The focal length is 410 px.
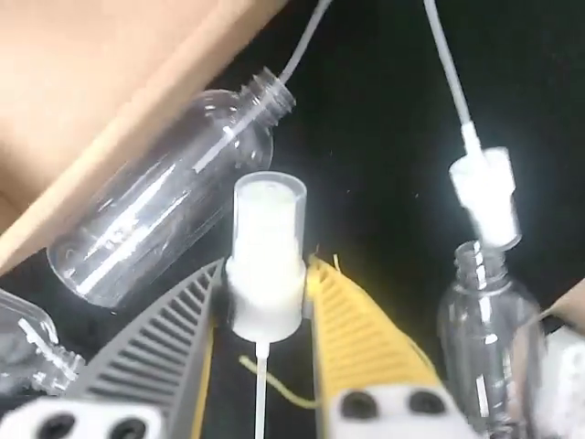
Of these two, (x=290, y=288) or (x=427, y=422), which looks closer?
(x=427, y=422)

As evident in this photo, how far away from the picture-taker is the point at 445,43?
186 millimetres

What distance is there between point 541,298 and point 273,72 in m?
0.17

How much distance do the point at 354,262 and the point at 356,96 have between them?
8.0cm

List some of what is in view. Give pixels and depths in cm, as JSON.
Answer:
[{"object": "cardboard box", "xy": [111, 74], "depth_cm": 19.4}]

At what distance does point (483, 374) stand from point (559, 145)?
113mm

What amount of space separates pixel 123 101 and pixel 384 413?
17.6 cm

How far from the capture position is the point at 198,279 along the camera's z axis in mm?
121

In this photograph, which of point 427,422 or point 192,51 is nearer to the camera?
point 427,422

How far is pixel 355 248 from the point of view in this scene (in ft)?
0.67

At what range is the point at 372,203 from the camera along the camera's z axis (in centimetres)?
20.0

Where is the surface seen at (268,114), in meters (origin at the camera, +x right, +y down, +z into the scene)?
(-0.007, -0.042, 0.176)

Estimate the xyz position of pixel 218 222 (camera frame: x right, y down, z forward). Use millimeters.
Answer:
(-32, 4, 202)

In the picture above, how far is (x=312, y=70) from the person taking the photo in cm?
18.9

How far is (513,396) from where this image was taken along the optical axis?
19.7 cm

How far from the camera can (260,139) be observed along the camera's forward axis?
0.18 metres

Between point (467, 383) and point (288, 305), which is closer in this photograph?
point (288, 305)

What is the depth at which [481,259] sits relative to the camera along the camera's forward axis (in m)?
0.19
